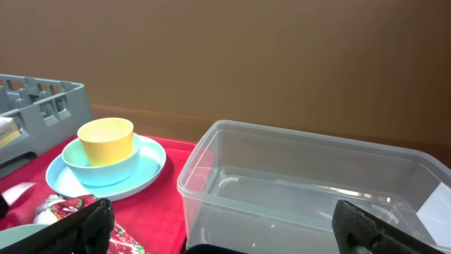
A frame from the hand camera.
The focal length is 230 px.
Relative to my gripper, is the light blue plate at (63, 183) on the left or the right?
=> Left.
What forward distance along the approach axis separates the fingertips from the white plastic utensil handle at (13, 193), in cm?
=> Roughly 18.4cm.
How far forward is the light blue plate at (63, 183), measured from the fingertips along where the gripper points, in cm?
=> Roughly 20.9cm.
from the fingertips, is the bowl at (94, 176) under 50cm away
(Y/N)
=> Y.
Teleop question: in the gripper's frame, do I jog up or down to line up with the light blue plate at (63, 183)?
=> Down.
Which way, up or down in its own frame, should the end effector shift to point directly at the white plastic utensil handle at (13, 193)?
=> Down.
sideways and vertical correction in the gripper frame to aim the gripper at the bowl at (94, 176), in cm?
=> Left: 18.5cm, down: 12.8cm.
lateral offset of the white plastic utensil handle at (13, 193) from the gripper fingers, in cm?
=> Left: 30.6cm.
